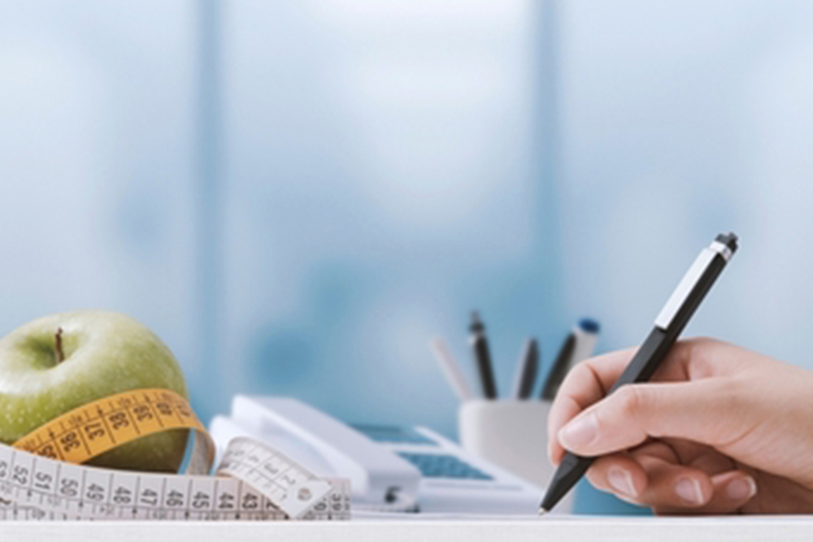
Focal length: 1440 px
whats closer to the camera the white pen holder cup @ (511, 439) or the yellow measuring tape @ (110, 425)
the yellow measuring tape

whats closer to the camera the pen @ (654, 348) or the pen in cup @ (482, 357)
the pen

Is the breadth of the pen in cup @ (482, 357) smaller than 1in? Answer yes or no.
yes

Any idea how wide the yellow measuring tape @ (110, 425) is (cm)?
about 1.7cm

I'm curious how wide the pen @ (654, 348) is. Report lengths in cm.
about 1.1cm

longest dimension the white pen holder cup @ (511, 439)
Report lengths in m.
about 0.105m

